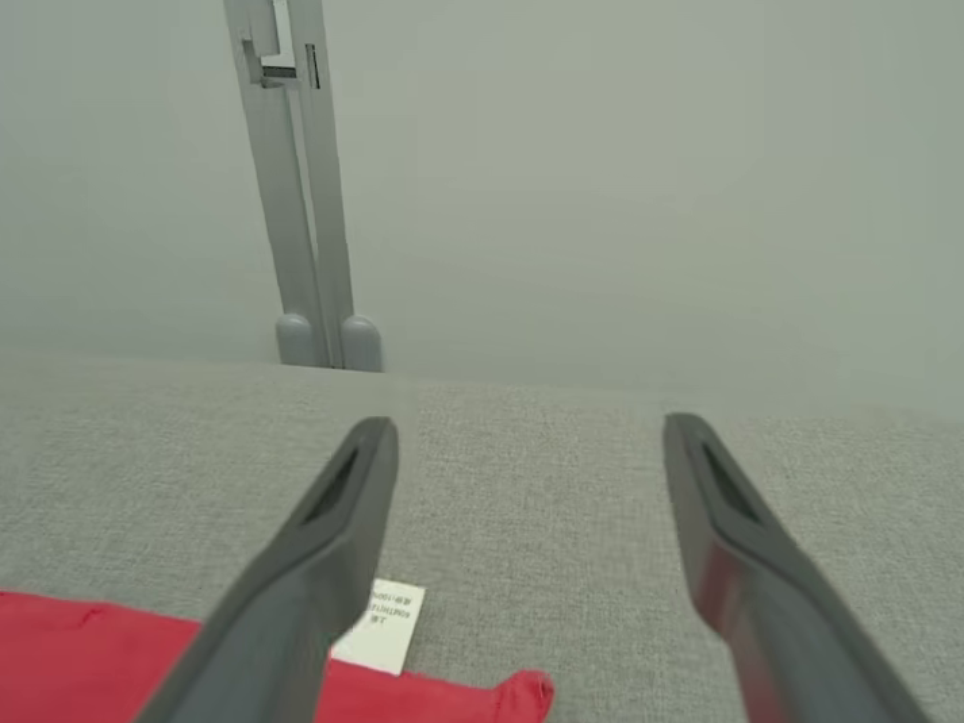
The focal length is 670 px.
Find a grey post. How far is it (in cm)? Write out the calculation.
Pixel: (279, 129)
Edge pixels: (248, 141), (335, 128)
Size in pixels = √((335 − 248)² + (141 − 128)²) = 88 px
True size ≈ 8.3 cm
Depth = focal length × true size / size in pixels = 670 × 8.3 / 88 = 63.2 cm
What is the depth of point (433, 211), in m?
0.63
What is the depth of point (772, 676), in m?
0.07
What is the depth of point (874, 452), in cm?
37.1
